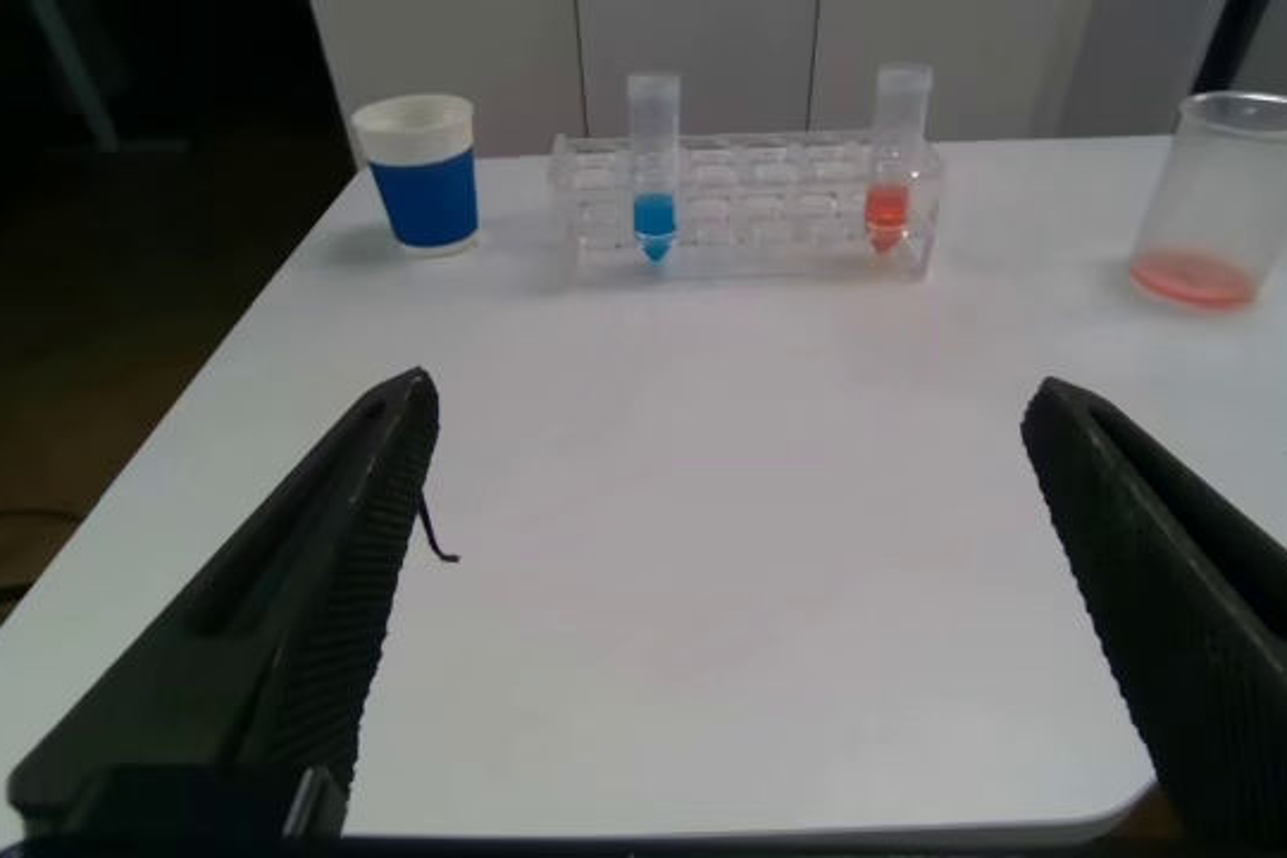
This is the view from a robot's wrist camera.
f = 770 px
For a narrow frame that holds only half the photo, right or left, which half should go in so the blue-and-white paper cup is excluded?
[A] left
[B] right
B

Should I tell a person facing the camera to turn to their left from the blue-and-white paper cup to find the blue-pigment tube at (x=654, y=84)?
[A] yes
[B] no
A

